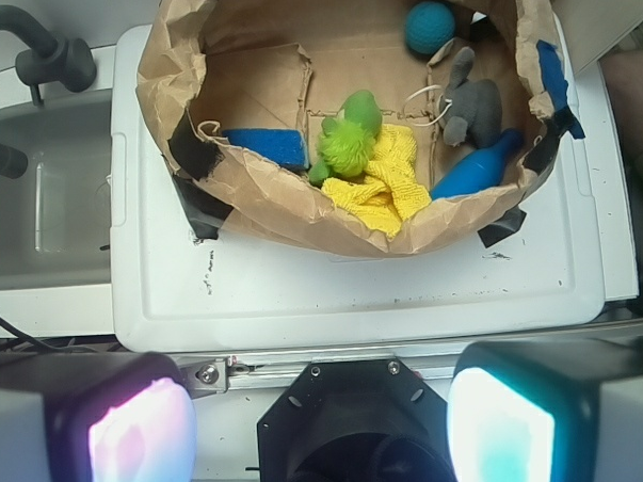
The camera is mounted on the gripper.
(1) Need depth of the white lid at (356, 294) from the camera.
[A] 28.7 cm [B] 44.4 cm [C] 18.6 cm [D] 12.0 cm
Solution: A
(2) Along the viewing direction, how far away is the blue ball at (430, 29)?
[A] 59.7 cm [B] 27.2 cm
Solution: B
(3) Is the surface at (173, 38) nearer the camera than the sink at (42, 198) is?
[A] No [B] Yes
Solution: B
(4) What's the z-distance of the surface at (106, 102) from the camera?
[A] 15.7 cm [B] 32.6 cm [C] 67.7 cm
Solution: B
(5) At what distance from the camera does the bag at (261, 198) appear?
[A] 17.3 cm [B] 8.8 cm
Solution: A
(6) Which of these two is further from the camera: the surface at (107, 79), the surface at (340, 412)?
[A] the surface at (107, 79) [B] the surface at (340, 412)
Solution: A
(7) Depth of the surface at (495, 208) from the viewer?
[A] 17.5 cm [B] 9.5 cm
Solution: A
